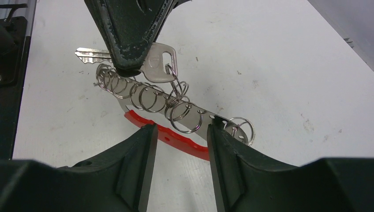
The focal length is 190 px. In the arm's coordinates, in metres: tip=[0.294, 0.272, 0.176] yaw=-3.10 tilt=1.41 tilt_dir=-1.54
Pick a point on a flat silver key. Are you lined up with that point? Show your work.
Flat silver key: pixel (157, 66)
Where the gripper would land if lowered straight down: (180, 173)
Error right in the picture ~ -0.015 m
Error up in the picture ~ 0.012 m
Picture right, in the arm's axes = (cos(yaw), sin(yaw)) = (cos(-3.10), sin(-3.10)) = (-0.999, -0.042)
Picture up, in the arm's axes = (-sin(yaw), cos(yaw)) = (0.042, -0.999)
Move = error right * picture right + error up * picture up = -0.015 * (-0.999, -0.042) + 0.012 * (0.042, -0.999) = (0.015, -0.011) m
Goal = tip + move = (0.294, 0.272) + (0.015, -0.011) = (0.309, 0.261) m
Distance to move = sqrt(0.015**2 + (-0.011)**2) = 0.019 m
Lined up (within 0.02 m)? 0.019 < 0.02, so yes
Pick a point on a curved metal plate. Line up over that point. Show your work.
Curved metal plate: pixel (194, 118)
Where the gripper would land if lowered straight down: (180, 173)
Error right in the picture ~ 0.009 m
Error up in the picture ~ 0.004 m
Picture right, in the arm's axes = (cos(yaw), sin(yaw)) = (cos(-3.10), sin(-3.10)) = (-0.999, -0.042)
Picture up, in the arm's axes = (-sin(yaw), cos(yaw)) = (0.042, -0.999)
Move = error right * picture right + error up * picture up = 0.009 * (-0.999, -0.042) + 0.004 * (0.042, -0.999) = (-0.009, -0.004) m
Goal = tip + move = (0.294, 0.272) + (-0.009, -0.004) = (0.285, 0.268) m
Distance to move = sqrt((-0.009)**2 + (-0.004)**2) = 0.010 m
Lined up already (within 0.02 m)? 0.010 < 0.02, so yes
